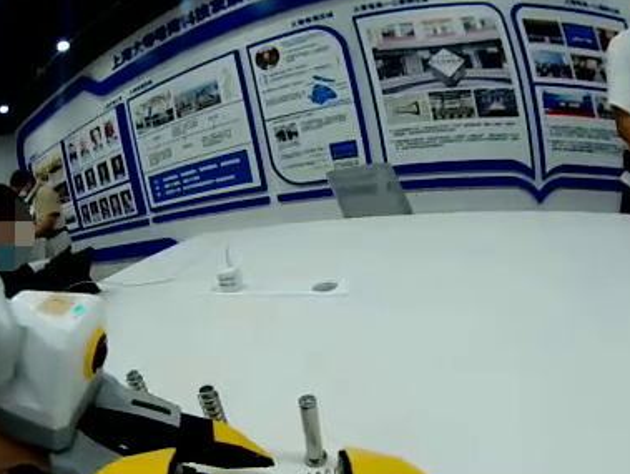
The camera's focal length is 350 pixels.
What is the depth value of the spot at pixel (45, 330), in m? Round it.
0.1 metres.

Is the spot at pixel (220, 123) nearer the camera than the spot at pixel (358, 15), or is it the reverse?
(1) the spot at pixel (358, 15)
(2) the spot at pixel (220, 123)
(1) the spot at pixel (358, 15)

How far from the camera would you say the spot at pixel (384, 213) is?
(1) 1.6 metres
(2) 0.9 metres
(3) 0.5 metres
(1) 1.6 metres

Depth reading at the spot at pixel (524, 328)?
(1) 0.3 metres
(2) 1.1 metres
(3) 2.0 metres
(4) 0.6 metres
(1) 0.3 metres

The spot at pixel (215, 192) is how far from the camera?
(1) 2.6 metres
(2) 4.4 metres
(1) 2.6 metres

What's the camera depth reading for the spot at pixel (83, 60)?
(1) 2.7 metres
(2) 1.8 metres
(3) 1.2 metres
(1) 2.7 metres

